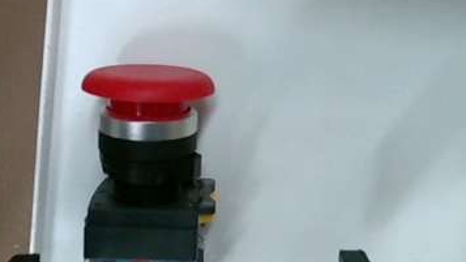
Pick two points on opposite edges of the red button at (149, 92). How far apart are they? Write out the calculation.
Real size ≈ 3.7 cm
Opposite edges: (86, 92), (213, 92)
Size in pixels = 213 - 86 = 127 px
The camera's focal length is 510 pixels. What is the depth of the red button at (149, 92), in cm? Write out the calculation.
Depth = focal length * real size / size in pixels = 510 * 3.7 / 127 = 14.9 cm
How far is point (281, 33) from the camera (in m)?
0.18
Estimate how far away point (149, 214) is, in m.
0.14
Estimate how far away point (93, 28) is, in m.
0.17
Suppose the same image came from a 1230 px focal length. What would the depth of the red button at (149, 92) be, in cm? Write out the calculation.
Depth = focal length * real size / size in pixels = 1230 * 3.7 / 127 = 35.8 cm
